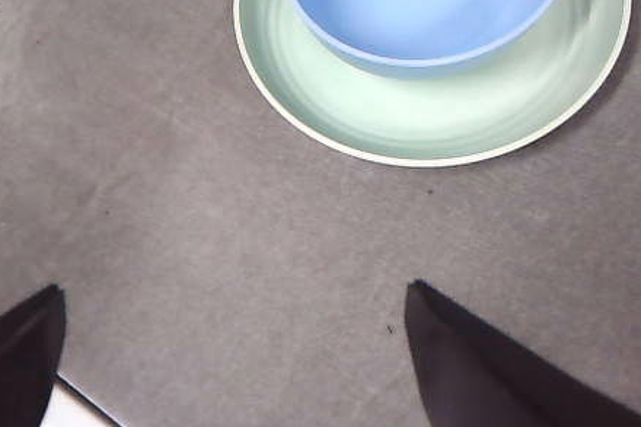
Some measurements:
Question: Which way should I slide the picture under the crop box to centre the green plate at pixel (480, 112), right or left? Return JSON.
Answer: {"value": "left"}

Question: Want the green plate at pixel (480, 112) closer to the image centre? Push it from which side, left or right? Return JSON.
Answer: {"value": "right"}

